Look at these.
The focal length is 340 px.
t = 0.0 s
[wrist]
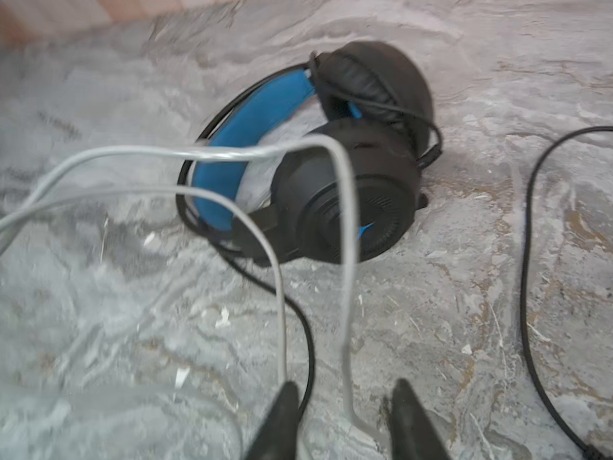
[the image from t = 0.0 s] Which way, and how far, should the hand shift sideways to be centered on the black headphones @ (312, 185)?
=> Left 0.016 m.
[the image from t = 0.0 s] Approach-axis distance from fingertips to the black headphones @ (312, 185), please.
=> 0.121 m.
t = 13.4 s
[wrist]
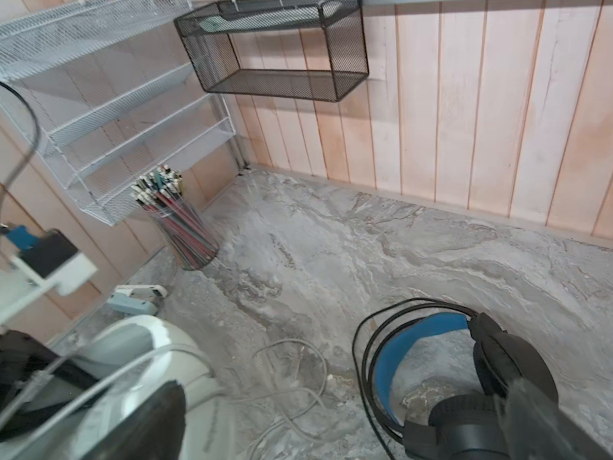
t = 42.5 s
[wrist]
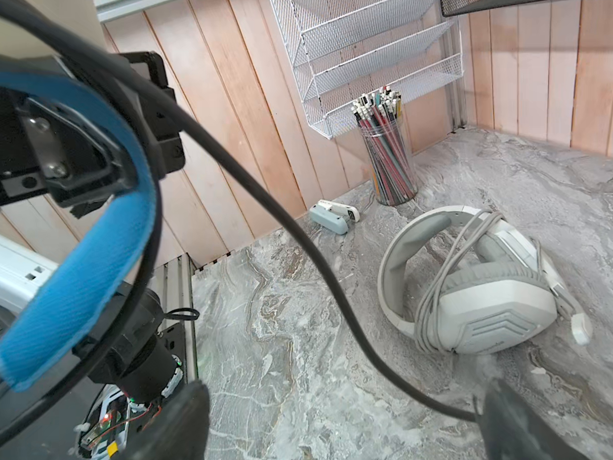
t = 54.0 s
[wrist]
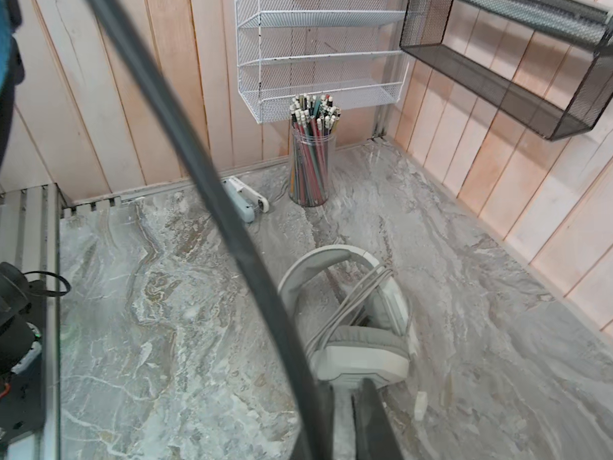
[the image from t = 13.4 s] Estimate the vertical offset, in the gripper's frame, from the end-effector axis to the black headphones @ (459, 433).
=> Down 0.247 m.
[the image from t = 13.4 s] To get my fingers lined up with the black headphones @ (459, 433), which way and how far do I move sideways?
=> Right 0.116 m.
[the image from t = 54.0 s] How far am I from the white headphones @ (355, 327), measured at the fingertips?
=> 0.304 m.
